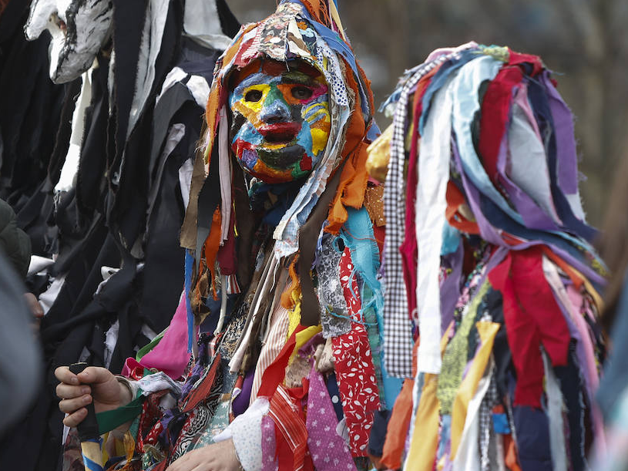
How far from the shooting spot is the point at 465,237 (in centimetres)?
489

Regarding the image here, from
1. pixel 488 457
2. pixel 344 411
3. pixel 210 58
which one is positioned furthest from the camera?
pixel 210 58

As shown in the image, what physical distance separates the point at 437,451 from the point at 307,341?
124 cm

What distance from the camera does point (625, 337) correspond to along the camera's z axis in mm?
3202

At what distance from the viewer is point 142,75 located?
24.7ft

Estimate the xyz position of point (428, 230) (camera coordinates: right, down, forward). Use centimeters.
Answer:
(25, -1, 490)

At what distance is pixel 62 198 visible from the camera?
305 inches

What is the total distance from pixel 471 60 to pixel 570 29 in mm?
19852

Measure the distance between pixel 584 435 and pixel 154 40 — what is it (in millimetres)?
3458

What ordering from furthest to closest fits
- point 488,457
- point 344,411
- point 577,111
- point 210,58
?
1. point 577,111
2. point 210,58
3. point 344,411
4. point 488,457

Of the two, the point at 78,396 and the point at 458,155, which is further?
the point at 78,396

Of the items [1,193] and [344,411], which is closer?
[344,411]

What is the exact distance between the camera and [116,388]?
6.35m

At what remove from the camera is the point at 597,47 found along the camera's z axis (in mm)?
22566

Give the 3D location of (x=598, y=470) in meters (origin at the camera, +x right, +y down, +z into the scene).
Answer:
(0.34, 0.28, 2.62)

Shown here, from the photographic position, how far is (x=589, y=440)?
14.8 ft

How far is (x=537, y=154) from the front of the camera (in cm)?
476

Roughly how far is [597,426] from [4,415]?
212cm

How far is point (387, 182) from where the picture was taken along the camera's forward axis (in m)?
5.11

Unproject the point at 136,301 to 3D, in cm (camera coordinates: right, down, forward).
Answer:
(-58, 22, 720)

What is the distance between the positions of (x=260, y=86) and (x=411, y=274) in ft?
4.15

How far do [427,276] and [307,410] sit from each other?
0.98m

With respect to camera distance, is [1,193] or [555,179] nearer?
[555,179]
